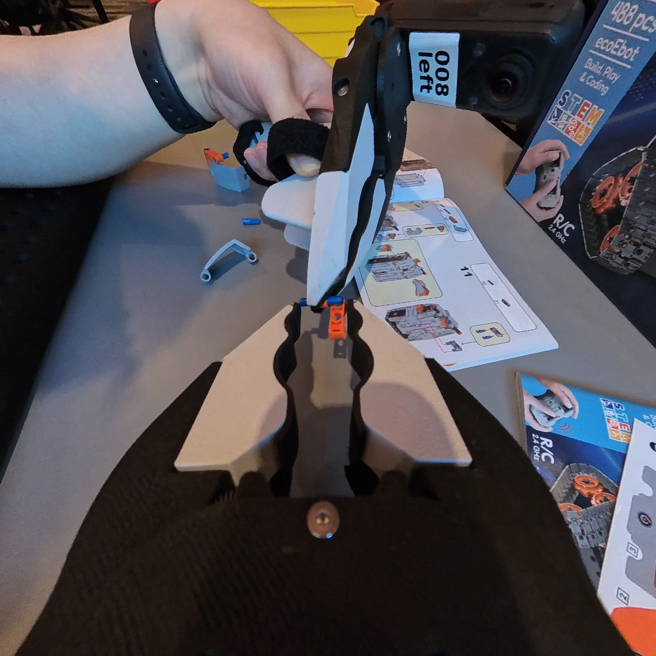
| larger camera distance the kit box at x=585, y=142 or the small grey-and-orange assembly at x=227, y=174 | the small grey-and-orange assembly |
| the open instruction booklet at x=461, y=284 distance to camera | 23 centimetres |
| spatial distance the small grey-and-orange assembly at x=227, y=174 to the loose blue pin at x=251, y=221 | 7 centimetres |
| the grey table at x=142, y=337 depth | 19 centimetres |
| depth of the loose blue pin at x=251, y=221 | 26 centimetres |
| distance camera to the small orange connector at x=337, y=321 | 14 centimetres |
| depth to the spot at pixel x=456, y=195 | 30 centimetres |
